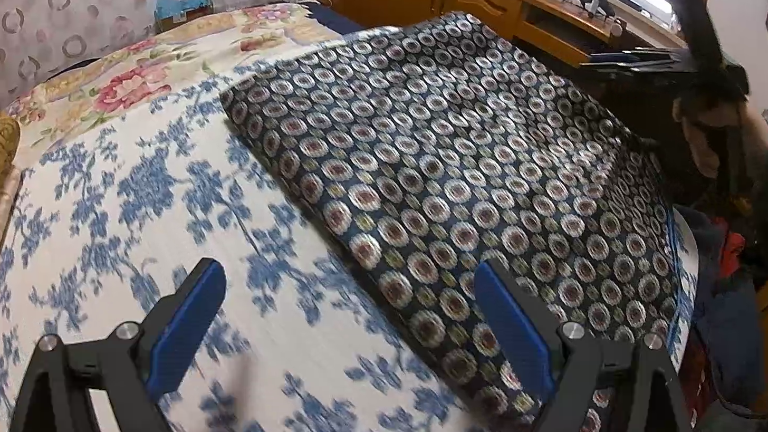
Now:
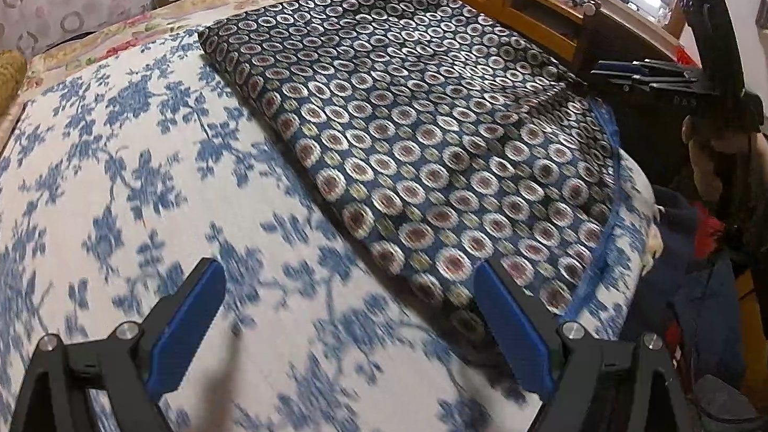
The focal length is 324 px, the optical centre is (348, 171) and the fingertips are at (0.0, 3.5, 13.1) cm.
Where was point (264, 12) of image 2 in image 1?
[298, 67]
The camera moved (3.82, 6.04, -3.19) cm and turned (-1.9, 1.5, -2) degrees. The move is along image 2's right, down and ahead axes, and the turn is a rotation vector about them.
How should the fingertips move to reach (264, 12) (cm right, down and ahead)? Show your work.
Same point in image 1: (298, 67)
Lens distortion: too large to triangulate
Estimated depth ≈ 28.5 cm
Right of the camera ≈ -8.3 cm
Down from the camera ≈ -15.7 cm
From the fingertips = (right, down, depth) − fingertips = (-8.3, -15.7, 28.5) − (0.0, 3.5, 13.1) = (-8.3, -19.2, 15.4) cm
Is that point where the fingertips would close? no
